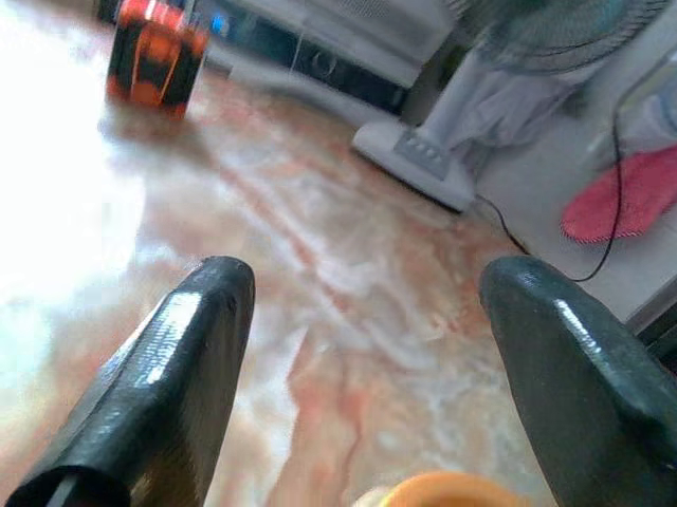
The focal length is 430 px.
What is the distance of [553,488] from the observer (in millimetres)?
74

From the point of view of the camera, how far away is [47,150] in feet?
1.058

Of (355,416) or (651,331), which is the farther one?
(651,331)

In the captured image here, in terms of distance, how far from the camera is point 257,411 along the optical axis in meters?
0.230

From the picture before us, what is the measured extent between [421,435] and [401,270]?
20.6cm

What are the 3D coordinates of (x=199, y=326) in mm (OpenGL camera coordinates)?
(-23, -12, -69)

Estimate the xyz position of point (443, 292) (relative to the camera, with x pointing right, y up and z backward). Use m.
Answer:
(0.113, -0.041, -0.463)

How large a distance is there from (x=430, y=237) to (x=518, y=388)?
1.661ft

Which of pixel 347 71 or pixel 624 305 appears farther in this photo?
pixel 347 71

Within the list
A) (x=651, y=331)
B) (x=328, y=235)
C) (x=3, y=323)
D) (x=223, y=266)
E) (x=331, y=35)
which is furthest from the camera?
(x=331, y=35)

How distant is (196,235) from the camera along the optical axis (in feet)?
1.084

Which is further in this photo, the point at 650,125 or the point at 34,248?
the point at 650,125

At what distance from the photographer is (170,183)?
0.373 metres

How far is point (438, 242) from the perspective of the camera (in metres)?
0.580

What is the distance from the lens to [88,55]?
51.6 centimetres

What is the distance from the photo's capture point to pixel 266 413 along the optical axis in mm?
232

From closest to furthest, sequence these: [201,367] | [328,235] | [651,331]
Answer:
[201,367], [328,235], [651,331]

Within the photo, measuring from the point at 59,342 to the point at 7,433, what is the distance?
0.048 metres

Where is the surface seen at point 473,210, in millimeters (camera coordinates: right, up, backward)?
(259, 85, -822)

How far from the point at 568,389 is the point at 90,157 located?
0.378 m

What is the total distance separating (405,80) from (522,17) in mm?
483

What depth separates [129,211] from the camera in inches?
12.30

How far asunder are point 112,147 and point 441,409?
1.151ft
